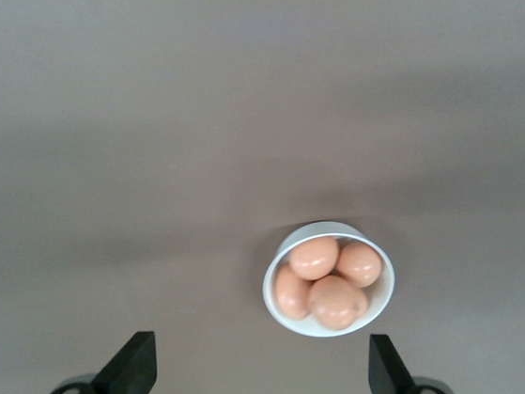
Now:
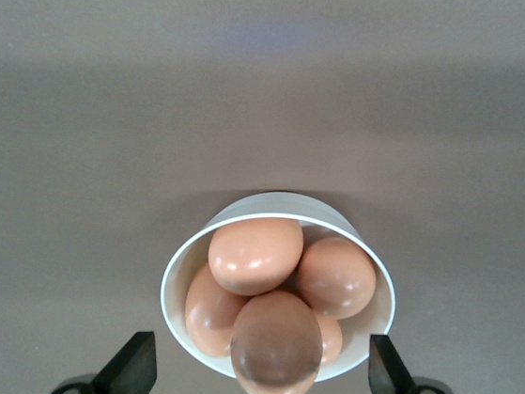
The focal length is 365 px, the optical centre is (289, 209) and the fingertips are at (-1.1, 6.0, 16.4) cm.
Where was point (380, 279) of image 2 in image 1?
[383, 262]
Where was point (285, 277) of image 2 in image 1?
[331, 268]
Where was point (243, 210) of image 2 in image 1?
[303, 235]
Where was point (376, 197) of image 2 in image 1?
[374, 217]
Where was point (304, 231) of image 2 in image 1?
[338, 241]
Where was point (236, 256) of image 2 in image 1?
[305, 259]
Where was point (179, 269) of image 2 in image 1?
[271, 274]
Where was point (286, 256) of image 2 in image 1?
[331, 256]
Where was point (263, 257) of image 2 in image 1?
[319, 258]
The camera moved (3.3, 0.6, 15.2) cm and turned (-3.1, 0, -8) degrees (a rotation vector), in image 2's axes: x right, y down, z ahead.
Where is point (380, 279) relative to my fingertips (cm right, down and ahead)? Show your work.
Match in image 1: (383, 262)
Lens distortion: small
With the camera's turn undone = (383, 262) rotated by (3.1, 0, 8) degrees = (375, 254)
Parallax in y = 254 - 279 = -25 px
Pixels from centre = 254 - 209 = 45 px
Depth = (focal length * move down - pixels from centre * move ahead) / parallax = (365 * 0.6 - 45 * 15.2) / (-25) = (219 - 684) / (-25) = -465 / (-25) = 18.6 cm
Right of the camera = (x - centre x) * depth / focal length = (380 - 289) * 18.6 / 365 = 4.6 cm
Down from the camera = (y - centre y) * depth / focal length = (279 - 209) * 18.6 / 365 = 3.6 cm
From the fingertips = (right, down, depth) - fingertips = (4.6, 3.6, 18.6) - (-1.1, 6.0, 16.4) = (5.7, -2.4, 2.2) cm
If I closed now, would that point be between the fingertips? no
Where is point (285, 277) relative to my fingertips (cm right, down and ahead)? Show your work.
Match in image 1: (331, 268)
Lens distortion: small
With the camera's turn undone = (331, 268) rotated by (3.1, 0, 8) degrees = (323, 253)
Parallax in x = 323 - 285 = 38 px
Pixels from centre = 323 - 289 = 34 px
Depth = (focal length * move right - pixels from centre * move ahead) / parallax = (365 * 3.3 - 34 * 15.2) / 38 = (1204.5 - 516.8) / 38 = 687.7 / 38 = 18.1 cm
Right of the camera = (x - centre x) * depth / focal length = (285 - 289) * 18.1 / 365 = -0.2 cm
Down from the camera = (y - centre y) * depth / focal length = (277 - 209) * 18.1 / 365 = 3.4 cm
From the fingertips = (right, down, depth) - fingertips = (-0.2, 3.4, 18.1) - (-1.1, 6.0, 16.4) = (0.9, -2.6, 1.7) cm
If I closed now, would that point be between the fingertips? no
